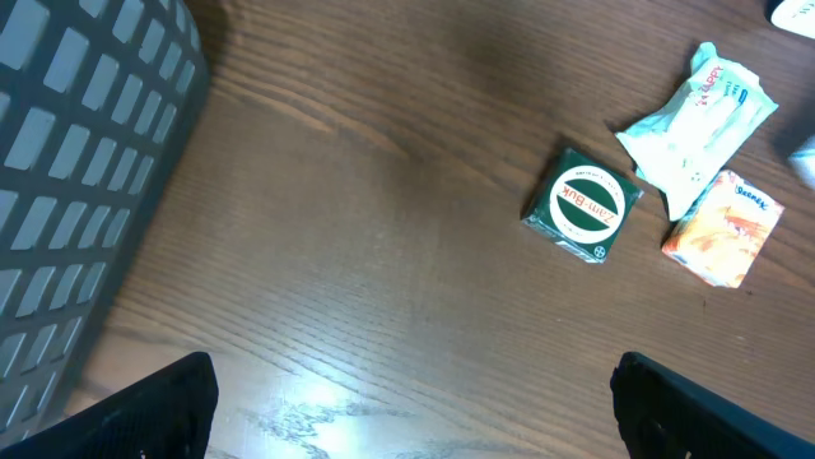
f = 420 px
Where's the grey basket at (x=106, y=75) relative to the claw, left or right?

left

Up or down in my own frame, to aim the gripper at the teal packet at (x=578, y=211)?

down

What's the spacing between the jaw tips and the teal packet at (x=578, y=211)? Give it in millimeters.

239

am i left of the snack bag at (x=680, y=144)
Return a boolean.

true

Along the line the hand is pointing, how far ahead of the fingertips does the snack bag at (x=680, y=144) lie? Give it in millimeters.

229

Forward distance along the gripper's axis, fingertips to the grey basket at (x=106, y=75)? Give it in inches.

5.4

